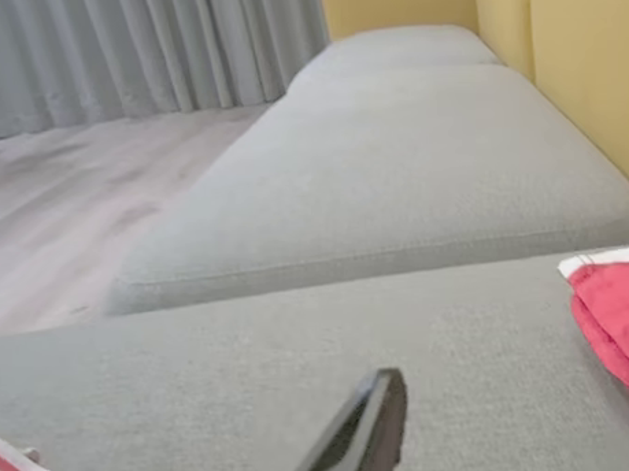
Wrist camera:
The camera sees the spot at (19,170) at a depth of 310.6 centimetres.
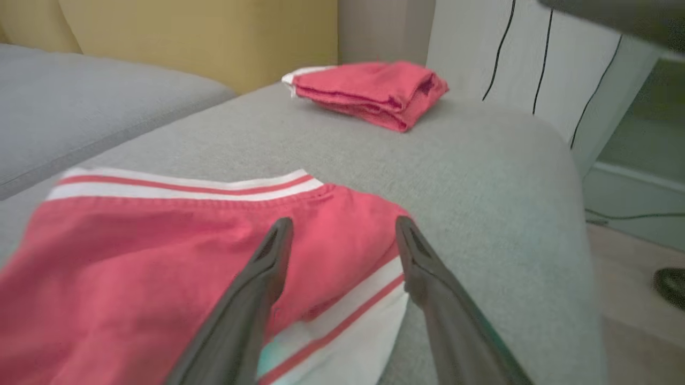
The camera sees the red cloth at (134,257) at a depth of 8.4 centimetres.
